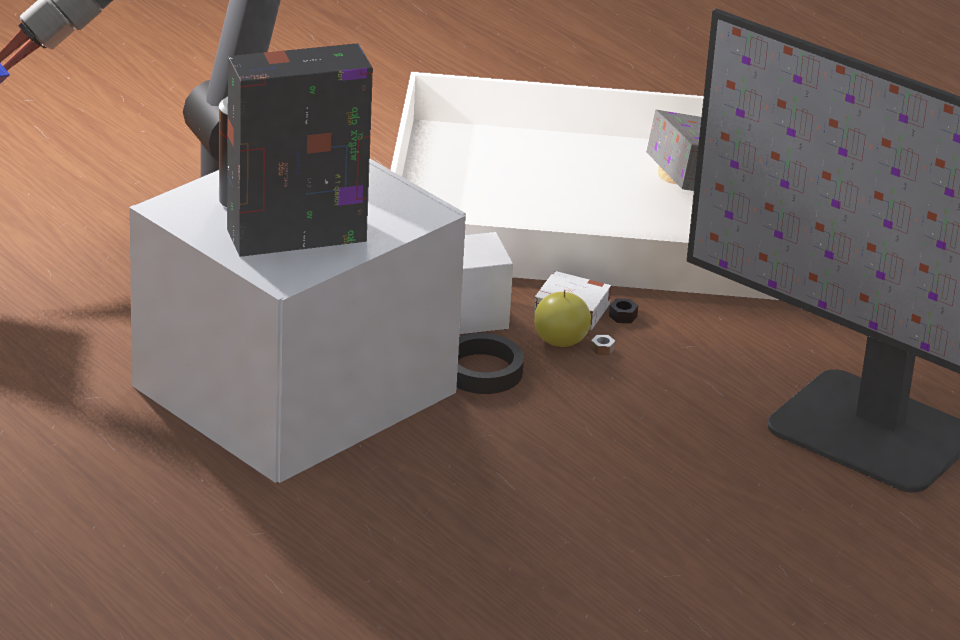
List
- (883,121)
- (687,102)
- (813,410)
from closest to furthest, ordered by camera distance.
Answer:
(883,121) → (813,410) → (687,102)

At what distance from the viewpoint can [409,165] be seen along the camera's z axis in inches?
161.68

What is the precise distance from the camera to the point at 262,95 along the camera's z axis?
3303 mm

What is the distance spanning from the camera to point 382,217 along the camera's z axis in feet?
11.48

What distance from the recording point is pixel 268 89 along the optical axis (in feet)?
10.83

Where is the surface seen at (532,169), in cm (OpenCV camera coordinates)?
(7.3, -20.8, 411.5)

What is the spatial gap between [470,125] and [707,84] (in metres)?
0.72

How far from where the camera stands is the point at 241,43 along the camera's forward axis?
381.6cm

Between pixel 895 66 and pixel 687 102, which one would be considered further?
pixel 895 66

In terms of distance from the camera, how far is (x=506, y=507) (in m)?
3.46

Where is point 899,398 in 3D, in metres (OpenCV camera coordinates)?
(0.506, 0.095, 3.583)

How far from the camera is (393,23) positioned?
446.8 cm

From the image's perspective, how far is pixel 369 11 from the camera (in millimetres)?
4498

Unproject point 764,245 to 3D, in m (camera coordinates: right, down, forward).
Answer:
(0.344, -0.090, 3.595)

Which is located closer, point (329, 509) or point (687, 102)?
point (329, 509)

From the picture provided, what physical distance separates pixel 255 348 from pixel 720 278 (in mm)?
732

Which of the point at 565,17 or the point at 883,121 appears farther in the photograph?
the point at 565,17

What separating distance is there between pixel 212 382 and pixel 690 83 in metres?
1.14

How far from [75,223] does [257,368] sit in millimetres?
621

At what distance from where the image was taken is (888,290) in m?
3.51

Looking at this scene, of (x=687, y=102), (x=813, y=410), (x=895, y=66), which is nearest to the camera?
(x=813, y=410)

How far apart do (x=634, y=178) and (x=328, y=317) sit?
822 mm

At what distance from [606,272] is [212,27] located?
879 millimetres
